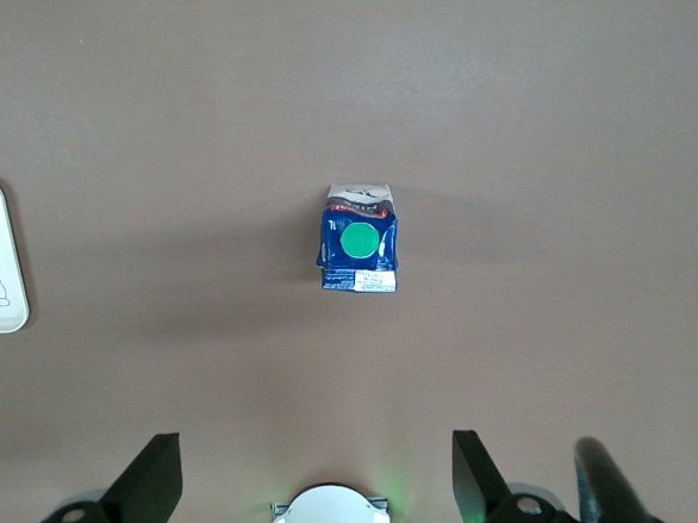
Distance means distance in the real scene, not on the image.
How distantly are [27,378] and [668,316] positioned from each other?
930mm

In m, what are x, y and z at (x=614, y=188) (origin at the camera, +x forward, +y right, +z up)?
(0.602, 0.346, 0.095)

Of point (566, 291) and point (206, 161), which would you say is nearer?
point (206, 161)

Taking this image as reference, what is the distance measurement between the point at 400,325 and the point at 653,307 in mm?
355

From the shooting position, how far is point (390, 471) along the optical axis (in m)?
0.709

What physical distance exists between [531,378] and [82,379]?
0.659 m

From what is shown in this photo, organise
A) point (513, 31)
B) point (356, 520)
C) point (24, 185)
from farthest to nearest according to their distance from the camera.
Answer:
point (356, 520) > point (24, 185) > point (513, 31)

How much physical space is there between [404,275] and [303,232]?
0.149 m

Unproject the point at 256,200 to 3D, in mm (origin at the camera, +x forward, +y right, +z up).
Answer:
(605, -121, 79)

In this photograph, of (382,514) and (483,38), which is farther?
(382,514)

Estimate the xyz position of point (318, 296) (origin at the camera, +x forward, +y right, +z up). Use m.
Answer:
(0.637, -0.042, -0.048)

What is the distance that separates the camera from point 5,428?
0.687 meters

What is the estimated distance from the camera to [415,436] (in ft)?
2.273

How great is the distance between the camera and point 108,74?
56.6cm

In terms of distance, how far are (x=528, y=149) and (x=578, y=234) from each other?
0.442 ft

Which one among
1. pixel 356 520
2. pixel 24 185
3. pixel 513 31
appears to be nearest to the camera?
pixel 513 31

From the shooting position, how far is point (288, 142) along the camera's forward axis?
1.925ft

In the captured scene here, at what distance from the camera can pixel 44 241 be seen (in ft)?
2.025

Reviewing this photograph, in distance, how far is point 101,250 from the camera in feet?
2.037

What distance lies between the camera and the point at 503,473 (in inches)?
27.96

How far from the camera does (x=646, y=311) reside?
0.644 metres

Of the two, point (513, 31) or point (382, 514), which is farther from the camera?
point (382, 514)
